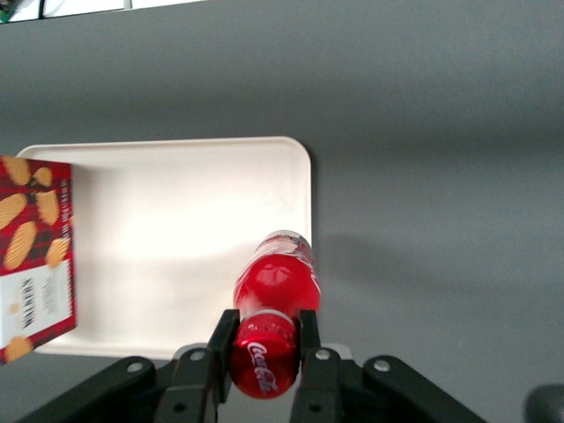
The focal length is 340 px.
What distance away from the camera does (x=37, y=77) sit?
0.423 meters

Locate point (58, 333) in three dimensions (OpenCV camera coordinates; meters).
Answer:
(-0.276, 0.148, 0.407)

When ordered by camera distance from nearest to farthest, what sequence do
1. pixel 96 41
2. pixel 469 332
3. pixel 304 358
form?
pixel 304 358 → pixel 469 332 → pixel 96 41

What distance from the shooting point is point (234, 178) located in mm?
403

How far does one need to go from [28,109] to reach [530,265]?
0.631m

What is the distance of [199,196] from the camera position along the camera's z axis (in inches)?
16.11

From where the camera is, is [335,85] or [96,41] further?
[96,41]

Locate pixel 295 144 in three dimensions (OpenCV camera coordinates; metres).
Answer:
(0.011, -0.077, 0.389)

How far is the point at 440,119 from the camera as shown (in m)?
0.376

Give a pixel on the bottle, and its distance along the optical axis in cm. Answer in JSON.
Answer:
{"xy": [274, 296], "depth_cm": 16.1}

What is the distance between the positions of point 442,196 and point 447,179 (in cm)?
1.9

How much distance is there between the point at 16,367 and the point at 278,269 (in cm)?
48.3

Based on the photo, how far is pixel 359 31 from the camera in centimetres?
37.9

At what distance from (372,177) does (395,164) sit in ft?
0.096

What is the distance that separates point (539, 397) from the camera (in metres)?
0.381

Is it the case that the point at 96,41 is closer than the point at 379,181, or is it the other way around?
the point at 379,181

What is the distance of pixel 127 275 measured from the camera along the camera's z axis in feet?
1.395

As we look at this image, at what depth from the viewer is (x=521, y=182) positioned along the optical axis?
37.1cm
